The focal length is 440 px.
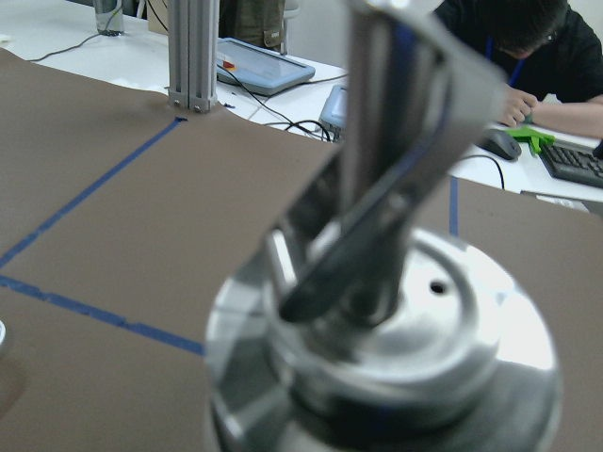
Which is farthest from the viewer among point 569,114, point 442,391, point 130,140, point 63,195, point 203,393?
point 569,114

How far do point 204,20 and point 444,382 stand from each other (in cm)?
56.3

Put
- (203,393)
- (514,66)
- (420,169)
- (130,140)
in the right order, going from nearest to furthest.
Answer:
1. (420,169)
2. (203,393)
3. (130,140)
4. (514,66)

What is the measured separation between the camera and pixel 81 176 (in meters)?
0.49

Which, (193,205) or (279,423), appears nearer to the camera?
(279,423)

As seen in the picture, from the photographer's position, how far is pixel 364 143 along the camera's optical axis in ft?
0.42

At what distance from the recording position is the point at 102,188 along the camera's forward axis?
0.48 m

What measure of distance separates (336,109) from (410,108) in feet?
2.82

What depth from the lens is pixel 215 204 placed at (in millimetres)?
488

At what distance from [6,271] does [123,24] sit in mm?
1059

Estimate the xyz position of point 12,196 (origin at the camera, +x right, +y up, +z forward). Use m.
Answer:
(-0.296, 0.029, 0.444)

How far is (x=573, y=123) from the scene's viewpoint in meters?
1.11

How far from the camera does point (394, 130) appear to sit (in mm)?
123

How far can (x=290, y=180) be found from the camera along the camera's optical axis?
552mm

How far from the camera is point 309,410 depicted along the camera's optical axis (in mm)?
155

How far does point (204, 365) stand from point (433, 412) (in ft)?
0.73

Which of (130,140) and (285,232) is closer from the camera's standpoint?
(285,232)

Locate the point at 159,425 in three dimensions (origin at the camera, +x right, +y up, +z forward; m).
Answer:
(-0.095, -0.133, 0.288)

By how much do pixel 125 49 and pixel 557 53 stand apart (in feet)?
3.70

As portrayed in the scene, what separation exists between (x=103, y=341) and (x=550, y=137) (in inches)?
41.98

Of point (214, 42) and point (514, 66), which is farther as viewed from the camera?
point (514, 66)

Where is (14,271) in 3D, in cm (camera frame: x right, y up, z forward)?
(-24.4, -4.0, 36.9)

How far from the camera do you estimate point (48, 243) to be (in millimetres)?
401
